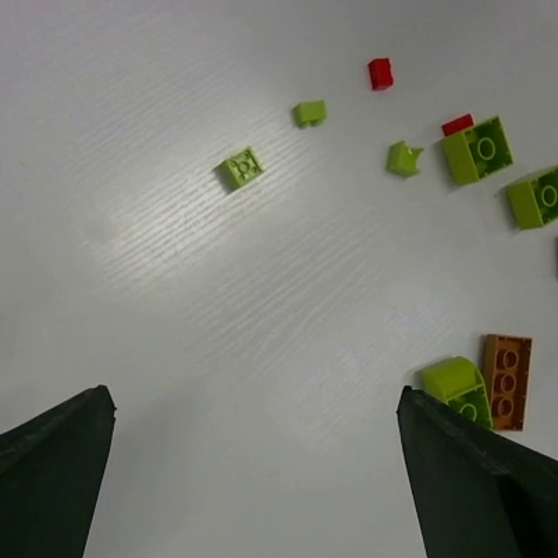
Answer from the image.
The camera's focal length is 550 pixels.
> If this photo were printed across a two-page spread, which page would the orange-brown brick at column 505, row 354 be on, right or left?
right
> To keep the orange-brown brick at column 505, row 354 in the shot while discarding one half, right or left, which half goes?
left
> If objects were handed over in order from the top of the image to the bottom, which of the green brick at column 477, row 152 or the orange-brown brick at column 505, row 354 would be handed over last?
the orange-brown brick
